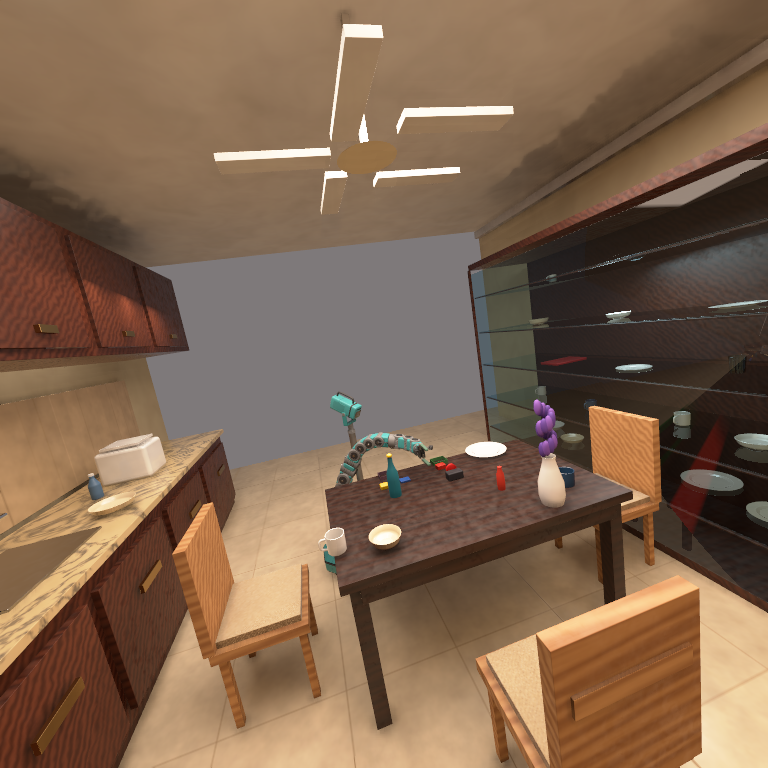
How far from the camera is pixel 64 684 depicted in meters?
1.242

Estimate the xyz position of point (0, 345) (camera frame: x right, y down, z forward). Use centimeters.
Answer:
(-159.5, -16.0, 136.9)

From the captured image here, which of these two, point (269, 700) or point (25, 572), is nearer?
point (25, 572)

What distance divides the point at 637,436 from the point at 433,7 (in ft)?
7.830

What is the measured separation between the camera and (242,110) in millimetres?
1745

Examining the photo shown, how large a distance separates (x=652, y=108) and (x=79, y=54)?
11.241 feet

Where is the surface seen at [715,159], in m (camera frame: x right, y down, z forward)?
(1.528, -1.035, 1.517)

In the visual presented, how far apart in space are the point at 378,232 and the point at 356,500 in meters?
3.550

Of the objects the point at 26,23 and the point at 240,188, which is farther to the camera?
the point at 240,188

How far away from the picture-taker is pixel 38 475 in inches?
89.57

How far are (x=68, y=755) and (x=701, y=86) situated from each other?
15.557 ft

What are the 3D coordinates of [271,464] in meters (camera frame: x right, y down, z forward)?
(-1.722, 1.232, 5.038)

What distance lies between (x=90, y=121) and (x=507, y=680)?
10.008 ft

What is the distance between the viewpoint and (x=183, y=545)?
141.9cm

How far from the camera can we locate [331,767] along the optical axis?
4.431 feet

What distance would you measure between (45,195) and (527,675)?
3748 millimetres

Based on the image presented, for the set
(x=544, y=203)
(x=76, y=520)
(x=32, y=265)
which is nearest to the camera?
(x=32, y=265)

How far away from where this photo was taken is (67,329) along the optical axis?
178.1cm

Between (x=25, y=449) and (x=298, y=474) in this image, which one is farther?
(x=298, y=474)

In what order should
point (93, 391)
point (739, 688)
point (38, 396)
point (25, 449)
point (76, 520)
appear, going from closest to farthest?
point (739, 688) → point (76, 520) → point (25, 449) → point (38, 396) → point (93, 391)

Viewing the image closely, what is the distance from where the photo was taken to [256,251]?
4225 mm

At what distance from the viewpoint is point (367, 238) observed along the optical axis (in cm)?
447.8

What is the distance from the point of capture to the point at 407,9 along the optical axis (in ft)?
4.404
